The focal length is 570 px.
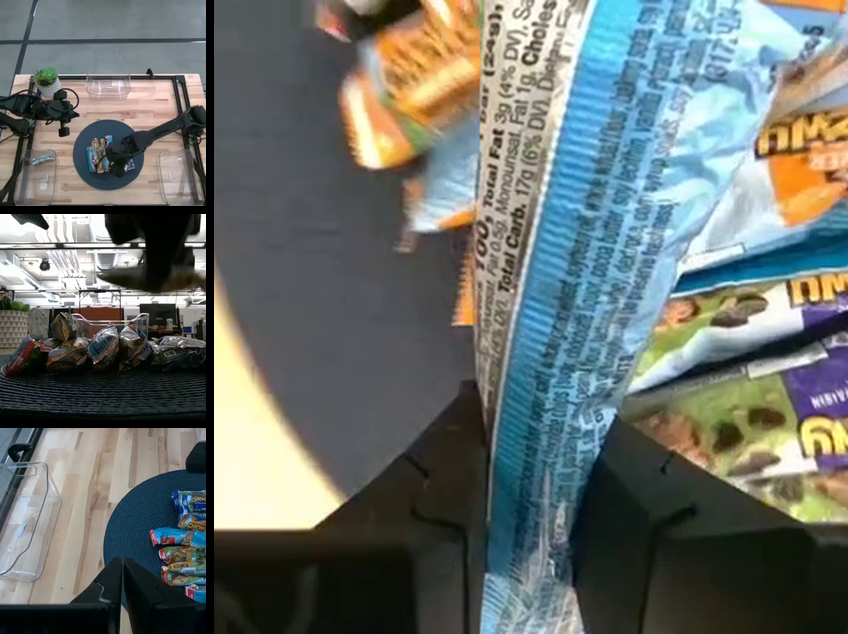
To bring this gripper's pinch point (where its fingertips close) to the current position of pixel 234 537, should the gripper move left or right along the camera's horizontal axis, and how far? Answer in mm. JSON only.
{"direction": "left", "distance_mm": 19}

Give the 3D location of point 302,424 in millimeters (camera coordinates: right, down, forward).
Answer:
(-89, 42, 216)

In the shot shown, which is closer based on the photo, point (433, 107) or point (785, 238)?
point (785, 238)

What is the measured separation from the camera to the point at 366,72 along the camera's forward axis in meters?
0.163

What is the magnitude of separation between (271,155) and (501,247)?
163 mm

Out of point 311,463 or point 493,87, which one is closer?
point 493,87

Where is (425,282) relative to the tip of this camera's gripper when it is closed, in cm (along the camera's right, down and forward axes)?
(-3.6, -2.9, 8.3)

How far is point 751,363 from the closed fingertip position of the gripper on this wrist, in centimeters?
7.5

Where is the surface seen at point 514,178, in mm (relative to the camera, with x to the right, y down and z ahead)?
(-2, -15, 64)

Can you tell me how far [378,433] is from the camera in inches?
8.22

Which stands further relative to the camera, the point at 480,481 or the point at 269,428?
the point at 269,428

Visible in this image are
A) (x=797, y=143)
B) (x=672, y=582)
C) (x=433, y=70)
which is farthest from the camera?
(x=433, y=70)

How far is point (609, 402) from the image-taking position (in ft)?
0.235

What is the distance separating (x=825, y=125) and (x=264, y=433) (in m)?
0.215

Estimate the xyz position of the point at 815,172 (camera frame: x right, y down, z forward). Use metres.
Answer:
(0.060, -0.031, 0.127)

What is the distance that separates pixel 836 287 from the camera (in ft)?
0.481

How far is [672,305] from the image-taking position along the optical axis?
157 millimetres

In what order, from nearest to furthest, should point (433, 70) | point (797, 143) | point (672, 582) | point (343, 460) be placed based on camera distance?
point (672, 582)
point (797, 143)
point (433, 70)
point (343, 460)

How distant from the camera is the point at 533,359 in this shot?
69 millimetres

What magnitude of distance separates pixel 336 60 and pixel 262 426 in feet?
0.468

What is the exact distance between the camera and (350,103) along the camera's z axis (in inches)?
6.62

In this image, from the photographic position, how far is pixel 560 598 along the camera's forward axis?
87mm

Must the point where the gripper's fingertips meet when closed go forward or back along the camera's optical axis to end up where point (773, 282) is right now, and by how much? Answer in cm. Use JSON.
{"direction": "forward", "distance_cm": 3.8}

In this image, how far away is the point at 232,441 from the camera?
0.228 m

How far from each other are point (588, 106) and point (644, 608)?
0.180ft

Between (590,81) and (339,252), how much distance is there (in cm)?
15.9
